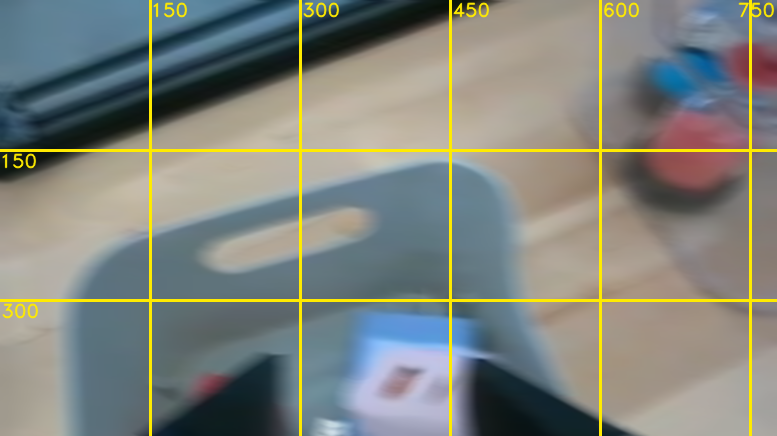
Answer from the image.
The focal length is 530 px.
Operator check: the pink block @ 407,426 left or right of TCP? right
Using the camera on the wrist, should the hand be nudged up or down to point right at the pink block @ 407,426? down
